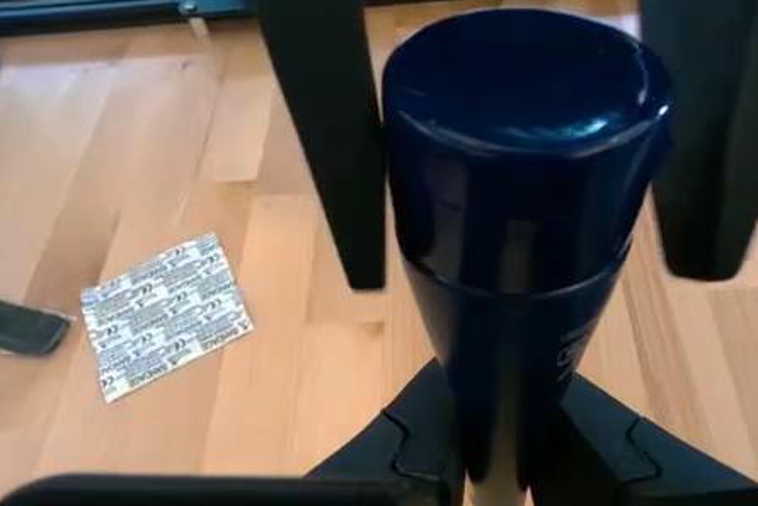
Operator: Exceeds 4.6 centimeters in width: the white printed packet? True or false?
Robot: true
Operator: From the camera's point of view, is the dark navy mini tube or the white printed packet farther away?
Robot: the white printed packet
